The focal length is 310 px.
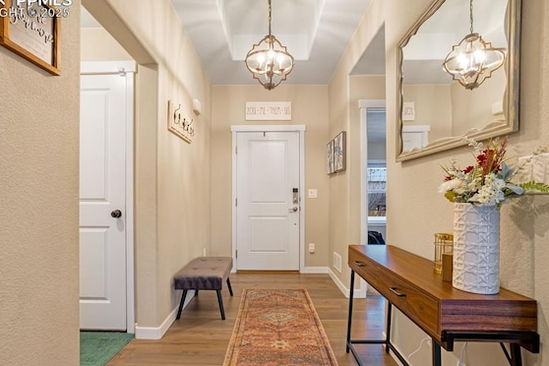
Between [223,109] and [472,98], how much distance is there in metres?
3.63

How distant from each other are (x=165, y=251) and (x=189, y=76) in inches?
73.4

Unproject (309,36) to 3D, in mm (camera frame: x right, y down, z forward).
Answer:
(394, -1671, 3619)

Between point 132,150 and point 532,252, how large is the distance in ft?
8.23

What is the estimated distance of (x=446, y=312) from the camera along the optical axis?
1045 millimetres

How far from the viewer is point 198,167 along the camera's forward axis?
3703 mm

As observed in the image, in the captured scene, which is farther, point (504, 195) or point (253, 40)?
point (253, 40)

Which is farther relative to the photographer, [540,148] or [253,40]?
[253,40]

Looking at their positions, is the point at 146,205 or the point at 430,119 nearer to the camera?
the point at 430,119

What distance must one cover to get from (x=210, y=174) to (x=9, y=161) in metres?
3.41

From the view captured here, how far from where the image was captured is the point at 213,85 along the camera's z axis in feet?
14.9

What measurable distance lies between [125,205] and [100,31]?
1459mm

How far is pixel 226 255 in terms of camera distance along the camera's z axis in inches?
175

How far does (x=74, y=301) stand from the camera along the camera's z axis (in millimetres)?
1354

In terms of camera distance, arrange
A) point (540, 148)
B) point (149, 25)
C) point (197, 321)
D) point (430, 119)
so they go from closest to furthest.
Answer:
1. point (540, 148)
2. point (430, 119)
3. point (149, 25)
4. point (197, 321)

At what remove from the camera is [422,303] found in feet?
3.88

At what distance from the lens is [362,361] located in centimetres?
211

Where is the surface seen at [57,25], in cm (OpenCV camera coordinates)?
(-89, -64, 125)

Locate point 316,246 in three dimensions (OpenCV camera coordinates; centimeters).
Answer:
(60, 93, 449)

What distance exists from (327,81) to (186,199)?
8.66 feet

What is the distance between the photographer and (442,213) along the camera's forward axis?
1.59m

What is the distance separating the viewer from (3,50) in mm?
1021

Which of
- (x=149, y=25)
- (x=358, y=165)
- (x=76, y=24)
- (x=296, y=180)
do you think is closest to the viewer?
(x=76, y=24)
